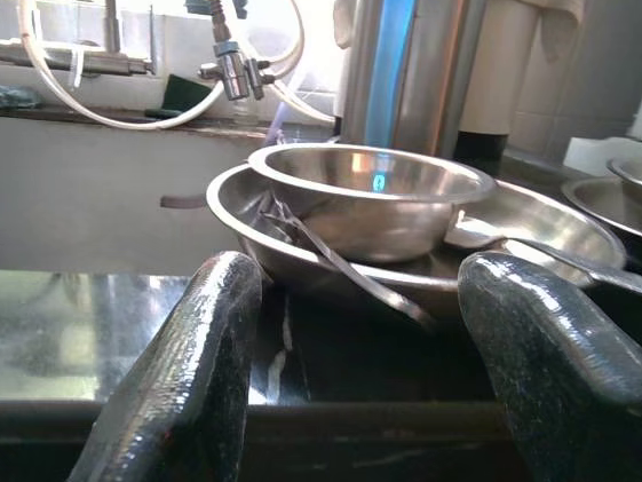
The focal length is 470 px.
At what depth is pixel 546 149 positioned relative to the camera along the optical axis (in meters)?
0.71

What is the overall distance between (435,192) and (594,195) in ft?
0.33

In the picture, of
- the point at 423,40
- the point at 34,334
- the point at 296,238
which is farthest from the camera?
the point at 423,40

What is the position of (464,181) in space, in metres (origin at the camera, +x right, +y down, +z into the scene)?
(0.077, -0.032, 0.249)

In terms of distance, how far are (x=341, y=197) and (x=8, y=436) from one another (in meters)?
0.14

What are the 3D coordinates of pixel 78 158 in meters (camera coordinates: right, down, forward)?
(-0.304, -0.103, 0.564)

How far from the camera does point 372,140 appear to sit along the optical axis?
41.9 centimetres

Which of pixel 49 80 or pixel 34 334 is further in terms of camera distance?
pixel 49 80

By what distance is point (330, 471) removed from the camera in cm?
14.4

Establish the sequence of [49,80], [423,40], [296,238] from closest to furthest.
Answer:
[296,238] → [423,40] → [49,80]

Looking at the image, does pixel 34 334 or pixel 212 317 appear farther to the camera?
pixel 34 334

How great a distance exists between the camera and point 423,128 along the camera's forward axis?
408 millimetres

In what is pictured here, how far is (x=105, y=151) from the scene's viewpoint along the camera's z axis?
22.22 inches

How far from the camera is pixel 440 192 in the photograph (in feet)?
0.84

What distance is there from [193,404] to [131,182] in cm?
58.0

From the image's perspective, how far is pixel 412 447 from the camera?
0.14m

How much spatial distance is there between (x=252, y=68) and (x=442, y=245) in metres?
0.30

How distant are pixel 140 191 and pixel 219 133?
0.424 feet

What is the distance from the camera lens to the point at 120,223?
0.60 meters

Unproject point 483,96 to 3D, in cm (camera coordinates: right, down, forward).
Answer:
(18.1, -16.1, 51.2)

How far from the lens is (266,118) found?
1.935ft

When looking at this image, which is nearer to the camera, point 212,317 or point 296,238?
point 212,317

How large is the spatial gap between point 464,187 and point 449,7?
0.21m
